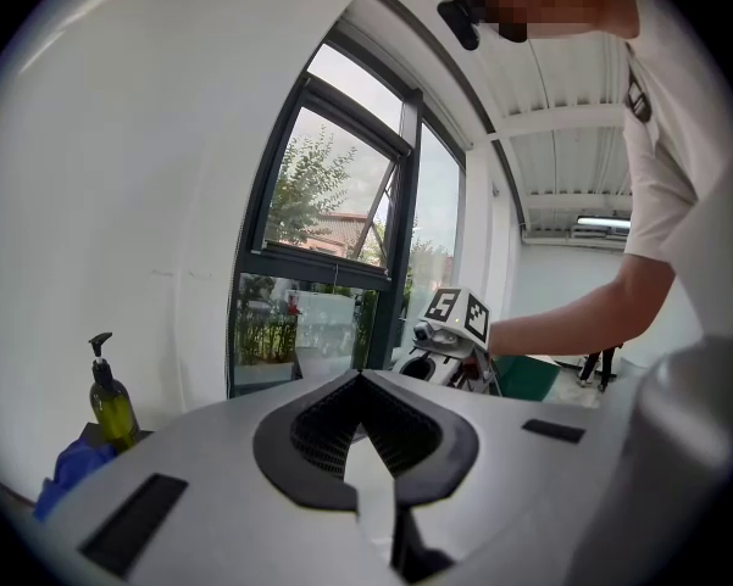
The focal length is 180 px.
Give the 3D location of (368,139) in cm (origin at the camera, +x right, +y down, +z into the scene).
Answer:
(2.0, -83.1, 81.2)

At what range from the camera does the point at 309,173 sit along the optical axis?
2.258 feet

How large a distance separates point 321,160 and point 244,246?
54.3 cm

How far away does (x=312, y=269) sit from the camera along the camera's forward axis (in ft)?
2.266

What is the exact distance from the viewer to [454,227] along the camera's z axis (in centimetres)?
173.6

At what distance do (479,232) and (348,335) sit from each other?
4.411 feet

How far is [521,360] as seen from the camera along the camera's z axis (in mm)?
1375

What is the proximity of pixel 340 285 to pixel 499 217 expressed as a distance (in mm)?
2468

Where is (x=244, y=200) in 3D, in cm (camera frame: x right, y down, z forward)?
(-23.4, -17.7, 28.8)

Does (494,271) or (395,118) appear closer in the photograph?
(395,118)

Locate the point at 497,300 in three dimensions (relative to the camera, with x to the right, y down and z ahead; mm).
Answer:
(1651, 106, 2071)

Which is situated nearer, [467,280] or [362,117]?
[362,117]

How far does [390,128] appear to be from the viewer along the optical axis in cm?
81.1

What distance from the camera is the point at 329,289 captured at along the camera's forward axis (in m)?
0.937

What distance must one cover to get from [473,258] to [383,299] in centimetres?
94.1

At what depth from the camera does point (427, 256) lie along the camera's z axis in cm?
148.6

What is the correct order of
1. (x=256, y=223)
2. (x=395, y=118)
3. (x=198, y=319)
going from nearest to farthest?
(x=198, y=319) < (x=256, y=223) < (x=395, y=118)

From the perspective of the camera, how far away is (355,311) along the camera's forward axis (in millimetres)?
1067

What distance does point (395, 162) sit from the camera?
96.2 cm

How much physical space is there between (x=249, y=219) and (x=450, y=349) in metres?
0.608

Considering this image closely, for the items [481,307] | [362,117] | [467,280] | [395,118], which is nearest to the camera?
[481,307]

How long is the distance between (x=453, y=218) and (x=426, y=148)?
2.427 feet

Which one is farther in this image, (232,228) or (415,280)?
(415,280)
